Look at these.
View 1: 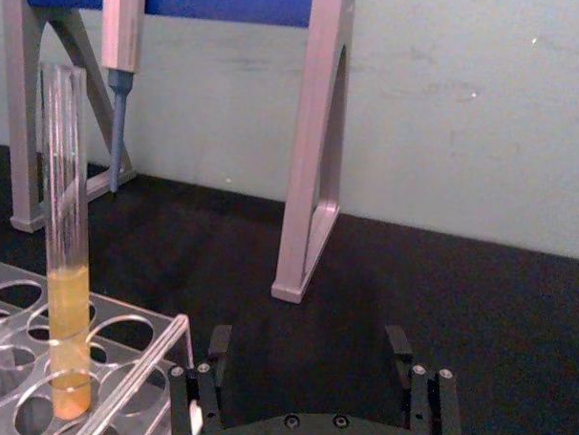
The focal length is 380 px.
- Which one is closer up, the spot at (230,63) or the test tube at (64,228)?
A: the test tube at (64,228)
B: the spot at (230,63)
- A
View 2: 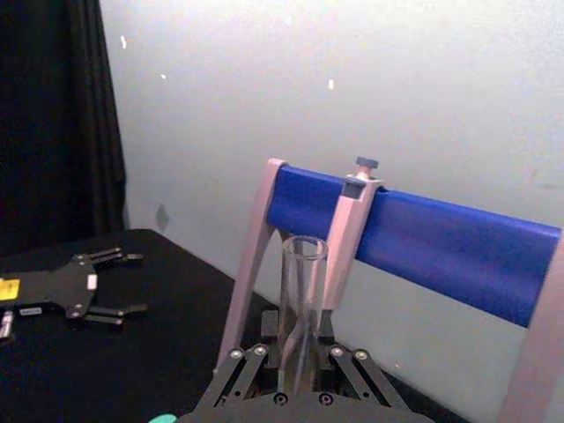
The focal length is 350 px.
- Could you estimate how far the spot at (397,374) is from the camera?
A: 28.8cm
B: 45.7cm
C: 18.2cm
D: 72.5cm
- B
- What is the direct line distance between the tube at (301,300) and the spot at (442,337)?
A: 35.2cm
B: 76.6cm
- A
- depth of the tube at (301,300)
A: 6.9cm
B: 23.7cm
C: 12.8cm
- C
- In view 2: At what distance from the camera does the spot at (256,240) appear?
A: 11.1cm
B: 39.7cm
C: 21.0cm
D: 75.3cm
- B
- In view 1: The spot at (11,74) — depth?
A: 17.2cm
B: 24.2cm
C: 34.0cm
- C
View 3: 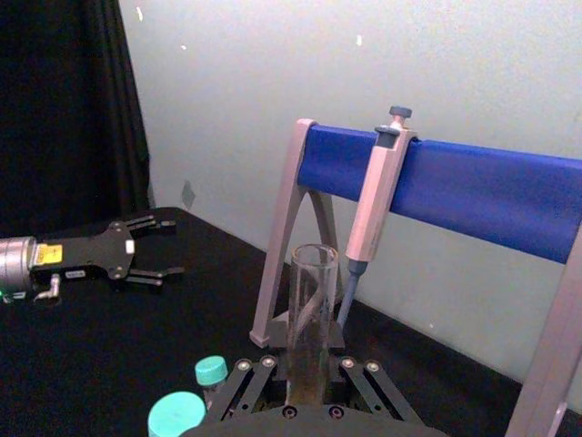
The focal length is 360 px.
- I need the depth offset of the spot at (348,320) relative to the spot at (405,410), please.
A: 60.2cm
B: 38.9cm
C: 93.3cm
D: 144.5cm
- B
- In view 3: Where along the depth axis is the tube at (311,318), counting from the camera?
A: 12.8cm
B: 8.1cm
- A
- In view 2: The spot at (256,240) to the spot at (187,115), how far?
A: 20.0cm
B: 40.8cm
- B
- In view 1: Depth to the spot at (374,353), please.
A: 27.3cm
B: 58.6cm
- A
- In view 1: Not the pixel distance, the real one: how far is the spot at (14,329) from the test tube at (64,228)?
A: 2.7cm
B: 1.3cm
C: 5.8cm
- C
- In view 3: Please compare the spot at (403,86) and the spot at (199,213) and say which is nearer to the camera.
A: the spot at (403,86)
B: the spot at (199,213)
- A
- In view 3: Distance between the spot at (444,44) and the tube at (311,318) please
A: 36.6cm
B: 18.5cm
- A
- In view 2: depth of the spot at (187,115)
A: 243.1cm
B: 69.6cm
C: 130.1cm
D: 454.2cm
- B
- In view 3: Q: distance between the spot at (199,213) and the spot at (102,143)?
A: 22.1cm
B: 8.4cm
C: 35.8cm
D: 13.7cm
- C
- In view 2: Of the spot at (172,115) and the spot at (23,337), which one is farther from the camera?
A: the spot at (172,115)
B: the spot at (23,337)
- A
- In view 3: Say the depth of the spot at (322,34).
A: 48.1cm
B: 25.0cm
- A
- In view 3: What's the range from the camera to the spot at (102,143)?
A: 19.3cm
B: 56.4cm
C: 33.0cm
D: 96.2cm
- D
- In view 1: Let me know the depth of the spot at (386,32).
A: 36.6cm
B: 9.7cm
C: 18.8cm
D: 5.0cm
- A
